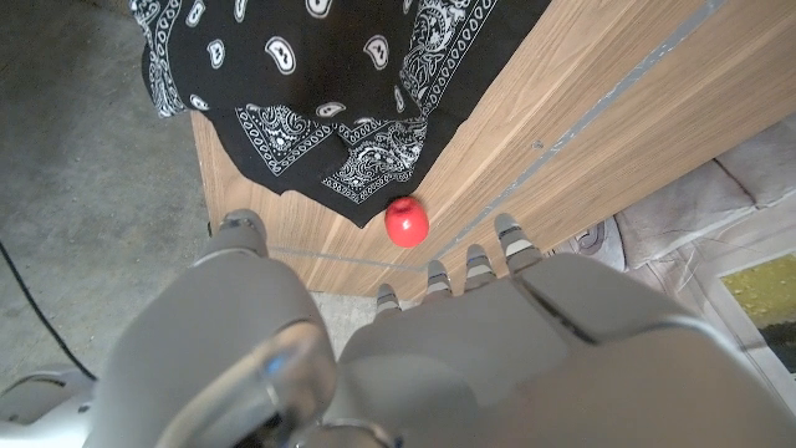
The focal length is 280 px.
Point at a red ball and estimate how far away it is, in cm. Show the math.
Pixel: (407, 220)
Edge pixels: (386, 229), (427, 215)
Size in pixels = √((427 − 386)² + (229 − 215)²) = 43 px
Real size ≈ 7.3 cm
Depth = focal length × real size / size in pixels = 280 × 7.3 / 43 = 47.5 cm
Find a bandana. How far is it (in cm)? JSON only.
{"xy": [336, 86], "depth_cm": 19.4}
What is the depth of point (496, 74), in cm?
31.2
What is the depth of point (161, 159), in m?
0.832
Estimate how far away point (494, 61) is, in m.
0.301
